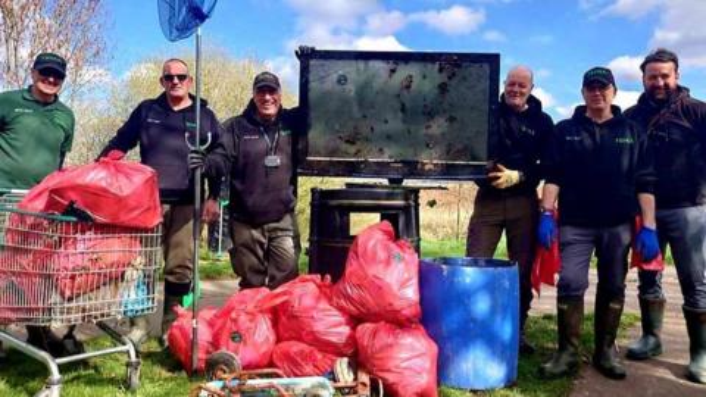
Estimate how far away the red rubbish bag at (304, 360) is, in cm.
362.1
